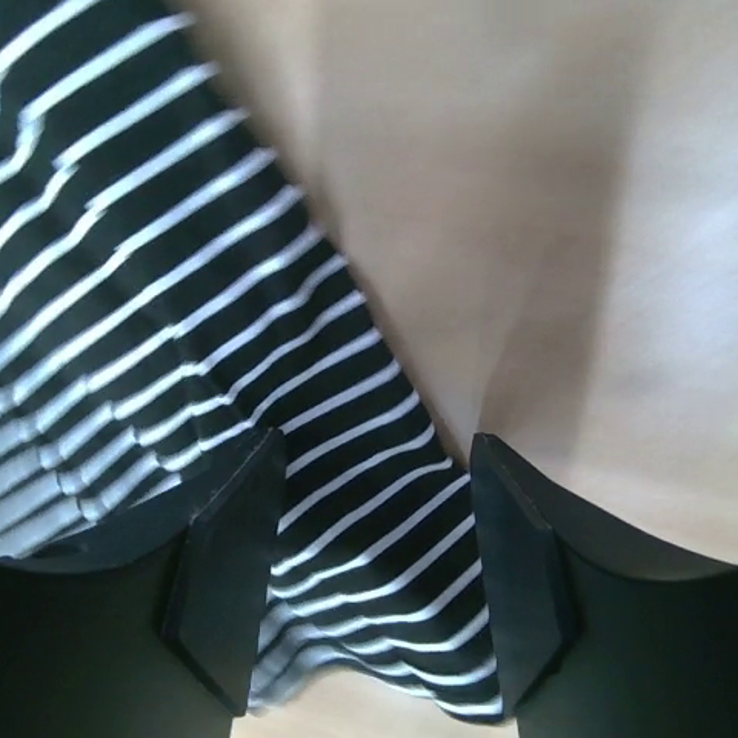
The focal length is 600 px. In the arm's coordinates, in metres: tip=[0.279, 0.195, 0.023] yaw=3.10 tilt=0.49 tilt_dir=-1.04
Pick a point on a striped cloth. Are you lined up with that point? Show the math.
Striped cloth: at (122, 295)
Where the gripper would land: (378, 432)
Gap right in the picture: about -0.064 m
Gap up in the picture: about 0.032 m
Picture right, in the arm's axes = (cos(yaw), sin(yaw)) = (cos(3.10), sin(3.10)) = (-0.999, 0.042)
Picture up, in the arm's axes = (-sin(yaw), cos(yaw)) = (-0.042, -0.999)
Move = gap right * picture right + gap up * picture up = -0.064 * (-0.999, 0.042) + 0.032 * (-0.042, -0.999) = (0.063, -0.035) m
Goal = tip + move = (0.279, 0.195) + (0.063, -0.035) = (0.342, 0.160) m
Length of the move = sqrt(0.063^2 + (-0.035)^2) = 0.072 m
Lined up (within 0.02 m)? 0.072 >= 0.02, so no
